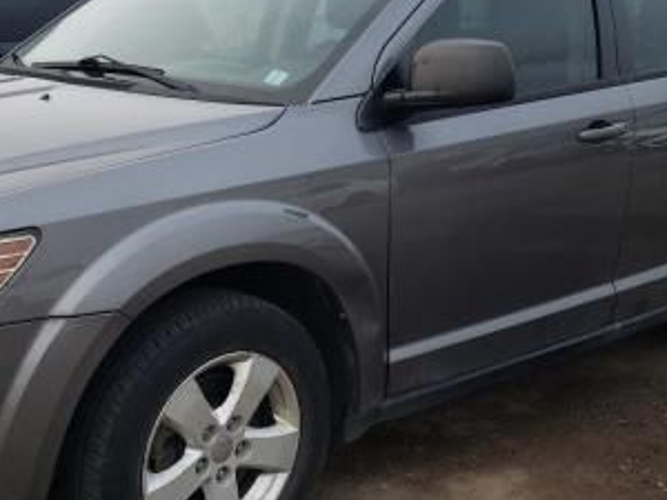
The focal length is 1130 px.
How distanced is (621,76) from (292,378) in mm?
1714

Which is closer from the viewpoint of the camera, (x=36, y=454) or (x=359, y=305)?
(x=36, y=454)

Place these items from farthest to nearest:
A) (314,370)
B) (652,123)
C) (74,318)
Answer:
(652,123)
(314,370)
(74,318)

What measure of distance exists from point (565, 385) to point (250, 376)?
2.09 m

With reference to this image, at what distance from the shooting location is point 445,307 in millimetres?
3318

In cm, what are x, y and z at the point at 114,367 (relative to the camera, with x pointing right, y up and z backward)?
(-50, -27, -255)

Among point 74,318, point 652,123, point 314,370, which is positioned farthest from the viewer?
point 652,123

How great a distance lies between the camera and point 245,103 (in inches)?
119

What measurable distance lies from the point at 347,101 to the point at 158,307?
0.81 metres

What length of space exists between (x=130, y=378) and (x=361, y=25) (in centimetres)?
125

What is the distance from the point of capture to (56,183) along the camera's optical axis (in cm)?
248

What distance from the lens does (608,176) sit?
3764 millimetres

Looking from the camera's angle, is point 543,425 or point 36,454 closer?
point 36,454

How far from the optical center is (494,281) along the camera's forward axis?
344 cm

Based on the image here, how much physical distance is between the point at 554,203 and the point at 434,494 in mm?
979

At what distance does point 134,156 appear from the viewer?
2.64m

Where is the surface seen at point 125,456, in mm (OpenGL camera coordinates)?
(-476, -474, -2552)

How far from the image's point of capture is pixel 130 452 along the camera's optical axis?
101 inches

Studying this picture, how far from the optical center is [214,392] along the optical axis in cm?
284

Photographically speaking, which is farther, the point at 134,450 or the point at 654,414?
the point at 654,414

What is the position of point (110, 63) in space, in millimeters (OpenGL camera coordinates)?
(-684, 572, -3415)

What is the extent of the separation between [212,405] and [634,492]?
5.00ft

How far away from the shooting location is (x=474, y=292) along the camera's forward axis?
339 centimetres
